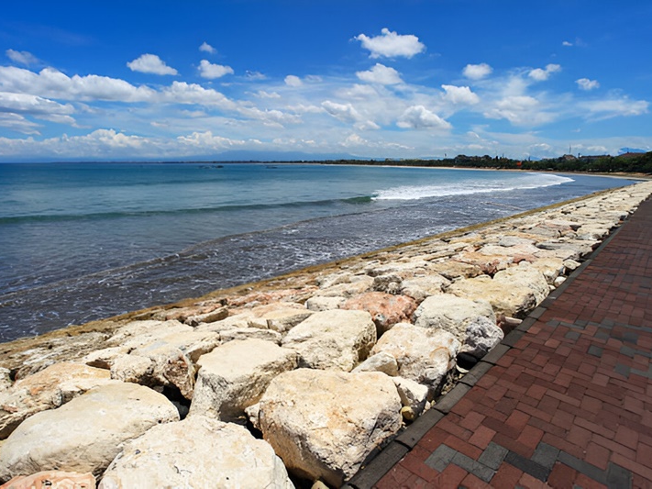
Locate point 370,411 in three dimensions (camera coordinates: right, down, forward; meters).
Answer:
(0.29, 1.12, 2.35)

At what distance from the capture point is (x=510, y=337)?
3825 millimetres

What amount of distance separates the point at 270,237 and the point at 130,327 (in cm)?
942

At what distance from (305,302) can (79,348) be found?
128 inches

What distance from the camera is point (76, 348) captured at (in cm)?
472

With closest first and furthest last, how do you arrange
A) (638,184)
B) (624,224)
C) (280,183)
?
1. (624,224)
2. (638,184)
3. (280,183)

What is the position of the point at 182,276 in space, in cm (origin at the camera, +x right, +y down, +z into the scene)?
(-403, 90, 963)

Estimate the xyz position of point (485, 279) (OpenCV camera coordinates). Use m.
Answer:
(2.38, 0.52, 5.33)

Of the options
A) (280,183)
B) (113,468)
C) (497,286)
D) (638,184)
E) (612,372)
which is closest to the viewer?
(113,468)

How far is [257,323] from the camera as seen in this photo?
4.28m

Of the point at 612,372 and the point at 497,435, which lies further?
the point at 612,372

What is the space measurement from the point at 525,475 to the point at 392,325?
81.1 inches

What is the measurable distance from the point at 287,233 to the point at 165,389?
1268 cm

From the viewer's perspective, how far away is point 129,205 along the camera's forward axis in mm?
25050

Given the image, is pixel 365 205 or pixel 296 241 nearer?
pixel 296 241

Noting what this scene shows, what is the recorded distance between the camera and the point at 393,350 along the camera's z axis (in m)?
3.27

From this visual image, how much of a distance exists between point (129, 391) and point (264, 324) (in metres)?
1.81

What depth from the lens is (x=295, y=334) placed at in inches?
141

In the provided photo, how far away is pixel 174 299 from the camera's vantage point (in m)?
8.13

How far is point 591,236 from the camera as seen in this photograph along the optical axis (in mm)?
8540

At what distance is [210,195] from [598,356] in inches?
1305

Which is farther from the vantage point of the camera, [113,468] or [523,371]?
[523,371]

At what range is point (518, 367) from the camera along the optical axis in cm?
329
